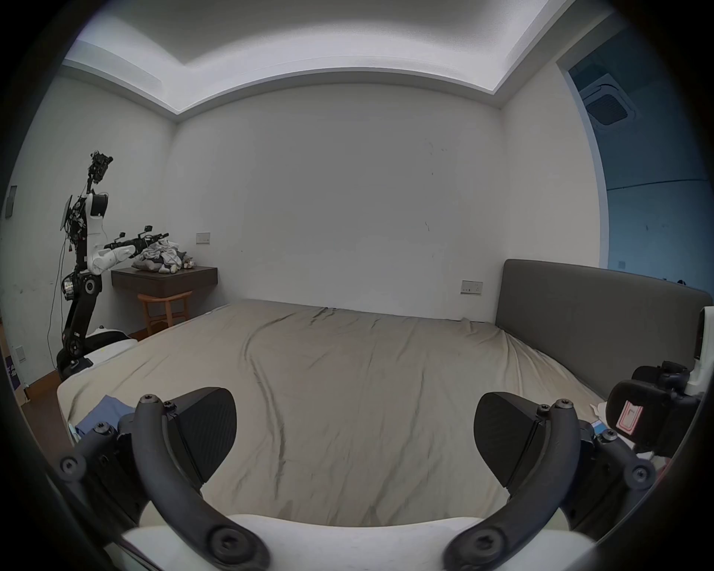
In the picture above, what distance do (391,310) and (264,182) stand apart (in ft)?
4.438

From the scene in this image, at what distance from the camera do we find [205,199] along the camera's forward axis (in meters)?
1.429

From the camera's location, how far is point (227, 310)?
3.939 feet

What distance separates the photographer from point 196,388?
1.584 ft

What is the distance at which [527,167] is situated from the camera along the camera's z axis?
1.012m

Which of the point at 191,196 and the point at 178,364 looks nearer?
the point at 178,364

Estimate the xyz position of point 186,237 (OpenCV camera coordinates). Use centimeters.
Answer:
(-155.9, -45.1, 149.3)

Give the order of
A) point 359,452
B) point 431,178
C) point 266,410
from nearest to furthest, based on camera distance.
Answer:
point 359,452 < point 266,410 < point 431,178

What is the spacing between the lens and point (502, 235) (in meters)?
1.326

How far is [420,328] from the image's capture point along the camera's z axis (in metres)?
1.234

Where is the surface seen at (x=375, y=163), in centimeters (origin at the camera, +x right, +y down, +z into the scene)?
(12.3, -86.6, 131.7)

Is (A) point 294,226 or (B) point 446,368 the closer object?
(B) point 446,368

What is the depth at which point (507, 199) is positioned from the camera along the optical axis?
4.188ft

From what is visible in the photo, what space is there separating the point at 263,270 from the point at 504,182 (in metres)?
1.986

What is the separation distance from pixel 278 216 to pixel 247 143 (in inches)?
29.82

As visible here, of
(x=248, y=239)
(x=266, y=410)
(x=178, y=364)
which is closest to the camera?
(x=266, y=410)

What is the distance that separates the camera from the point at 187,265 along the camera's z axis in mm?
1334

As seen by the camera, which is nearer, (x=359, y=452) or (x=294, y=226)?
(x=359, y=452)

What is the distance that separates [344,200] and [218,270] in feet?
3.851

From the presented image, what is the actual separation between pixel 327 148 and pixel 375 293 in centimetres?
111.7

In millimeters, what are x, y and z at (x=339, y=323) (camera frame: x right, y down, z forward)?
(-102, 216, 1204)

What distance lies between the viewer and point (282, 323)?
111.8cm

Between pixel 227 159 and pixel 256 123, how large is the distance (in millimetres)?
391
